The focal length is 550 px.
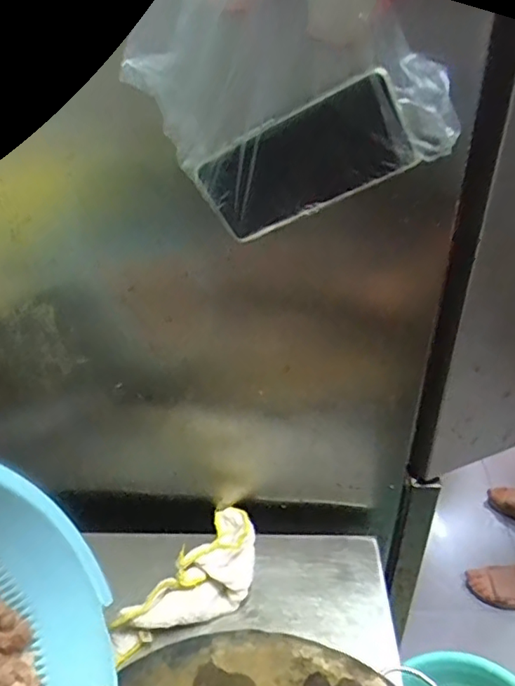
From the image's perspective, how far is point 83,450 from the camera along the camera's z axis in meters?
0.662

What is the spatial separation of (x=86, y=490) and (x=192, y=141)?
468mm

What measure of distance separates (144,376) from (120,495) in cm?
19.6

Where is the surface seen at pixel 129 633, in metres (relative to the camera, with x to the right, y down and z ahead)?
(-0.137, 0.312, 0.586)

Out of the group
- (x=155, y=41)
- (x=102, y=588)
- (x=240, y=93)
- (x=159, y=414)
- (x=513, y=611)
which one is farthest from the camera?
(x=513, y=611)

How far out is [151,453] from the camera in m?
0.671

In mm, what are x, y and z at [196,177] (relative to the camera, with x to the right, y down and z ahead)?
(-49, -131, 432)

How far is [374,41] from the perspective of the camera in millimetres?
363

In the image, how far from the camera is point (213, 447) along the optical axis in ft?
2.183

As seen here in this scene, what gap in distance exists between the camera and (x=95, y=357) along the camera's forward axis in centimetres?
58.5

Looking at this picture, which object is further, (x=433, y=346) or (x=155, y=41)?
(x=433, y=346)

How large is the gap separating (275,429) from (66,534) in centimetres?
25.0

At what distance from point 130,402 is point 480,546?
1316 millimetres

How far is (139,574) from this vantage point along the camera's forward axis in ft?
2.141

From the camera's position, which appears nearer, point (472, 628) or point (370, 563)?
point (370, 563)

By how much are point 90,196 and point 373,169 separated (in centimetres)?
25.1

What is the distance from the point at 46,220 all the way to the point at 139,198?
0.318 feet

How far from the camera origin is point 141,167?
0.461 meters

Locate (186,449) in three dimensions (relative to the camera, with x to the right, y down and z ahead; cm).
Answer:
(-8.6, 13.1, 66.8)

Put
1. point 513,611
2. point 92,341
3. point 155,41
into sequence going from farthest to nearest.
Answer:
point 513,611 → point 92,341 → point 155,41

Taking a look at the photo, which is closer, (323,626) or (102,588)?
(102,588)

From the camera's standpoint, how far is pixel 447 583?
145.9cm

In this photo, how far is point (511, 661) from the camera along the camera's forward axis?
52.96 inches
